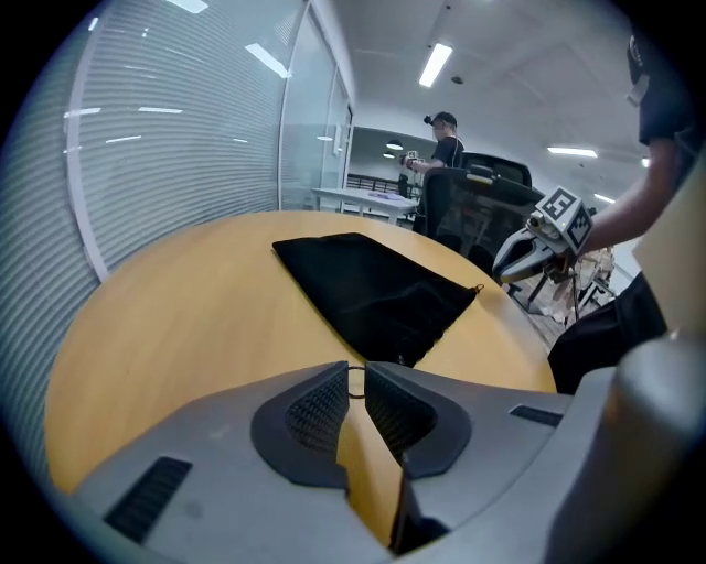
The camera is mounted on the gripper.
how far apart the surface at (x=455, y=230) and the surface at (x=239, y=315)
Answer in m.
Around 0.779 m.
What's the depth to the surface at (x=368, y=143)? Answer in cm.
Roughly 366.7 cm from the viewpoint.
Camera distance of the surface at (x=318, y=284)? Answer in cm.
24.6 cm or so.
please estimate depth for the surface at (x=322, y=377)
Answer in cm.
Its depth is about 8.5 cm.
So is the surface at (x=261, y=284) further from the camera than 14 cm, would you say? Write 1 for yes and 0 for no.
1
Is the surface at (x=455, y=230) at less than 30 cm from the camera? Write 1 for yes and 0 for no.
0
